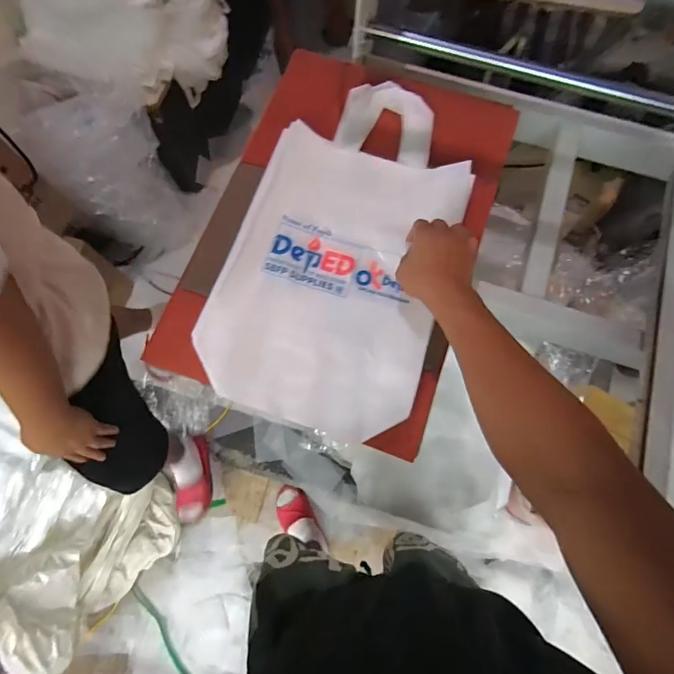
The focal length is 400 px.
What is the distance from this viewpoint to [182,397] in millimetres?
1329

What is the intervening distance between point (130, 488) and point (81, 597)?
661mm

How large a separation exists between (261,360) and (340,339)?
4.42 inches

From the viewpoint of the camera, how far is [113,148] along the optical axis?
3.799ft

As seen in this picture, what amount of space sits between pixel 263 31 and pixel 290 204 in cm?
176.9

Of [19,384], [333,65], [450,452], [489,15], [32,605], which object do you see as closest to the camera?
[19,384]

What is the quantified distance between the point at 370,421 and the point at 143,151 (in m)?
1.156

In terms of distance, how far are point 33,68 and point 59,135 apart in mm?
253

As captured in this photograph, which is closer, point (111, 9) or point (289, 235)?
point (289, 235)

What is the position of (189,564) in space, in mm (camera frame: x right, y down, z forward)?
(-490, 757, 1306)

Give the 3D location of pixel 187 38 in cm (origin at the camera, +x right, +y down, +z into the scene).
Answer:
(-45.0, -89.6, 119.1)

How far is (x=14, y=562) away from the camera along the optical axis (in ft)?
3.406

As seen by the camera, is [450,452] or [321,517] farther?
[321,517]

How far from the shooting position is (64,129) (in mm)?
1060

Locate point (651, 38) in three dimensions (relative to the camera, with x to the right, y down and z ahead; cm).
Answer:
(63.7, -60.5, 82.7)

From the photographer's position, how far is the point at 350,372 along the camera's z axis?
53.7 centimetres

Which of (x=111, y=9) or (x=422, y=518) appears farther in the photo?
(x=111, y=9)

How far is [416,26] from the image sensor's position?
4.487 ft

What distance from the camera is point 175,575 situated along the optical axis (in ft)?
4.254

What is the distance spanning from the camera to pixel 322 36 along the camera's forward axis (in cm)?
185.5

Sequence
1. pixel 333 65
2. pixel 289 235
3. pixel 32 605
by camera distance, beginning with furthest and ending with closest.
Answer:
1. pixel 32 605
2. pixel 333 65
3. pixel 289 235

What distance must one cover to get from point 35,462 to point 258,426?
2.047ft

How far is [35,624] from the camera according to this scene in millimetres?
1051
